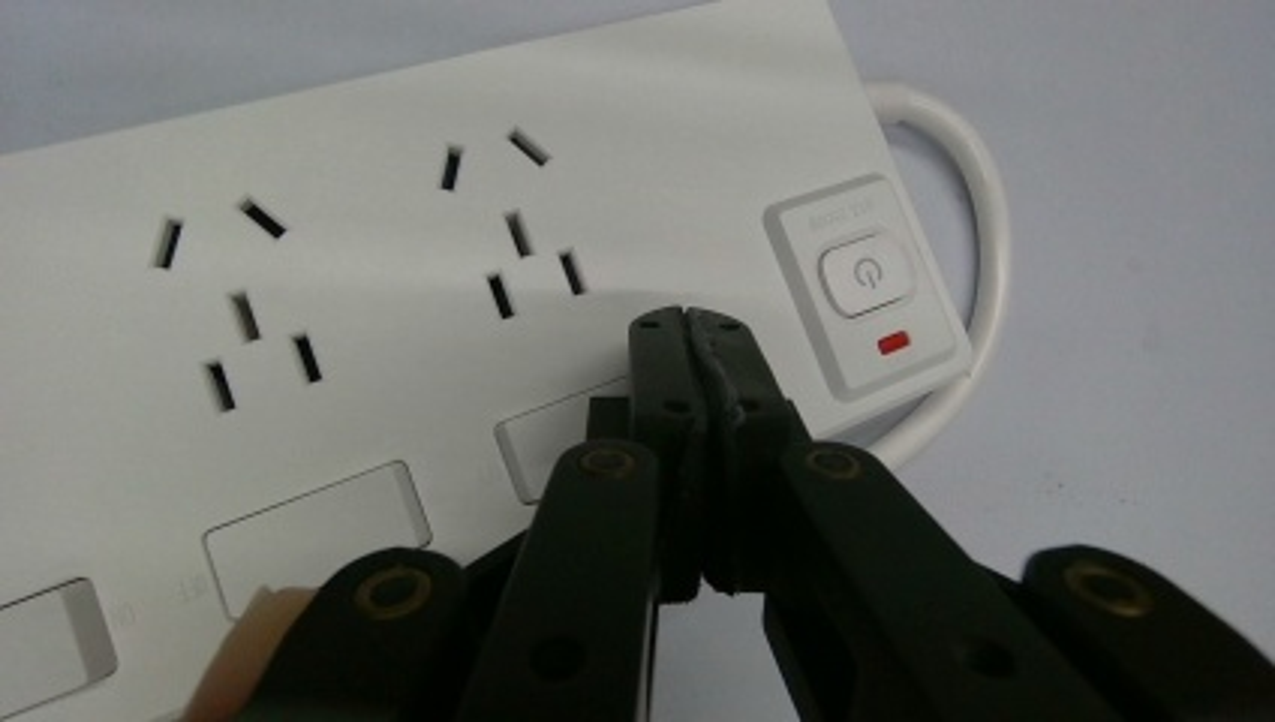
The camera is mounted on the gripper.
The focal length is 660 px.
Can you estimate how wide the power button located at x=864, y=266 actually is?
1.3 cm

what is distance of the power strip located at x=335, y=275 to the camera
10.3 cm

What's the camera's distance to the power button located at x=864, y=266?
12.1 cm

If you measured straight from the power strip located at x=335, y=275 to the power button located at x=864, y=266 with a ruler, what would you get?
9.2 cm

